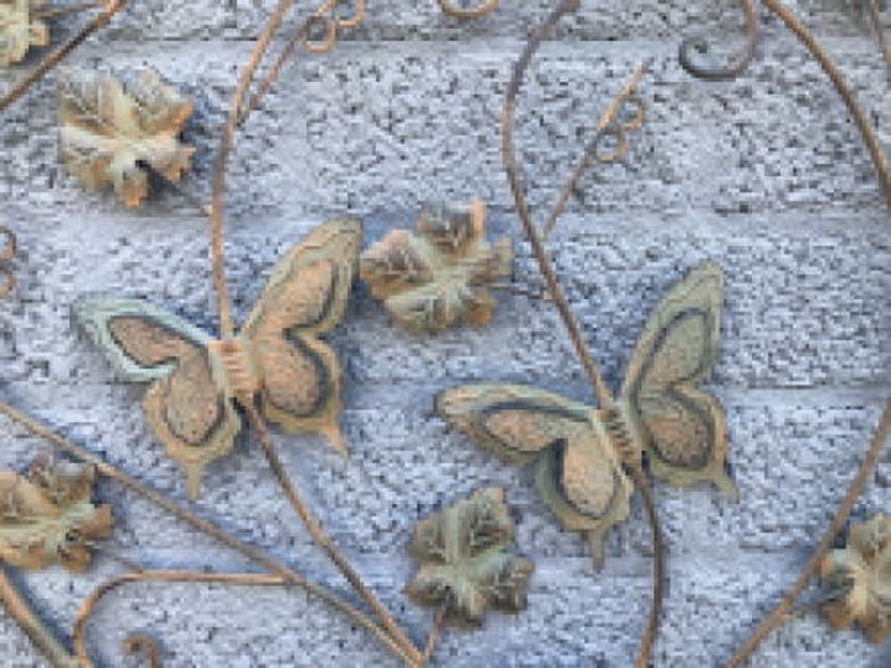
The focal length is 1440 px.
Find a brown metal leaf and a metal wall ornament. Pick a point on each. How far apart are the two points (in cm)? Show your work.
Brown metal leaf: pixel (439, 269), depth ≈ 67.8 cm
Metal wall ornament: pixel (615, 428), depth ≈ 68.1 cm
Gap in the image plane ≈ 11.2 cm
Depth gap = 68.1 − 67.8 = 0.3 cm
Total distance = √(gap in the image plane² + depth gap²) = √(11.2² + 0.3²) = 11.2 cm
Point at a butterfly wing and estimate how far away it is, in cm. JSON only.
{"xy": [300, 328], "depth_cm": 68.2}
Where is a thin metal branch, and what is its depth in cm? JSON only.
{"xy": [594, 146], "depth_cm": 67.9}
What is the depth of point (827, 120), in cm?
69.0
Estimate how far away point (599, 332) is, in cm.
70.1
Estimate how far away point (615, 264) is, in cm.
69.8
